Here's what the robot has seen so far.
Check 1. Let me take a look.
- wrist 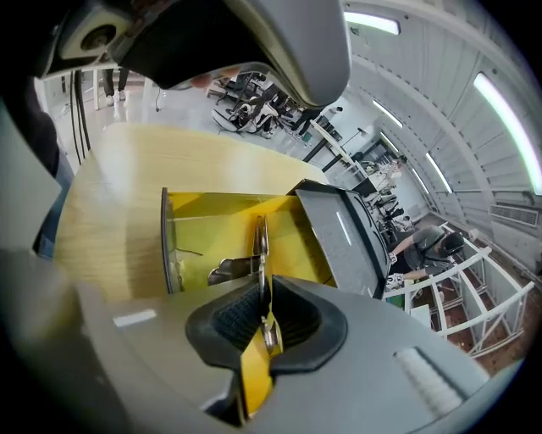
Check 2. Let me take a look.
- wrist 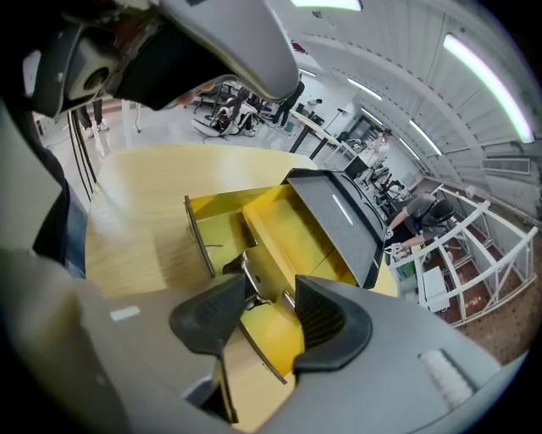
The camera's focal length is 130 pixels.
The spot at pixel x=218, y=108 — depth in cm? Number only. 426.2
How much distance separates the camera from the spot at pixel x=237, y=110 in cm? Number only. 423.6
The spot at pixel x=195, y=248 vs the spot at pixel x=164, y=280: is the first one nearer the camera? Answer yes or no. no
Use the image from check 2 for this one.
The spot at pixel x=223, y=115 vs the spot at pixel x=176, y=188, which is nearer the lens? spot at pixel x=176, y=188
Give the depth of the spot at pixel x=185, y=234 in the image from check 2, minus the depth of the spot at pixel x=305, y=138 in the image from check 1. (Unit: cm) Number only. -922.3
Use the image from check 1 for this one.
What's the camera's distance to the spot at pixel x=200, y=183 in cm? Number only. 60.9
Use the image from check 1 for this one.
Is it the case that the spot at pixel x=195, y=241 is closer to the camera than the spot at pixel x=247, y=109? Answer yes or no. yes
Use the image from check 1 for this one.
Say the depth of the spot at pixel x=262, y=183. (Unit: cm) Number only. 89.6
